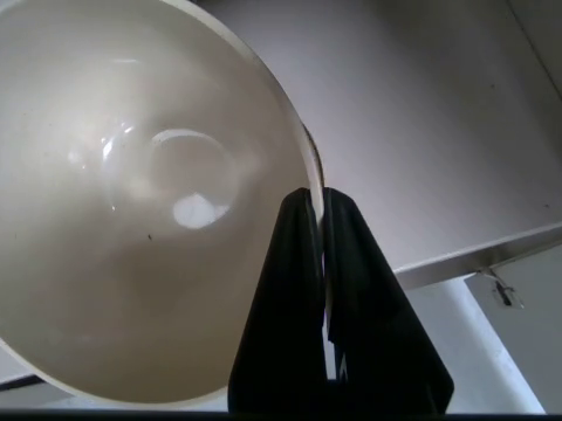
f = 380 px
(1) quick q: the pale bowl seen at column 115, row 199 under 8.6 cm from the cam?
Solution: No.
(2) Distance between the pale bowl seen at column 115, row 199 and the point at column 556, row 39 please
Answer in a sentence.
Solution: The actual distance between the pale bowl seen at column 115, row 199 and the point at column 556, row 39 is close to 23.6 cm.
(3) In this image, is the point at column 105, row 392 over 6 cm away from the camera?
Solution: Yes.
(4) What's the range from the camera to the point at column 556, row 39? Answer in a sentence.
Solution: The distance between the lens and the point at column 556, row 39 is 19.1 cm.
(5) Depth-wise, which is further back, the point at column 550, row 102 or the point at column 118, row 71? Answer in a sentence.
Solution: From the camera's viewpoint, the farther of the point at column 550, row 102 and the point at column 118, row 71 is the point at column 550, row 102.
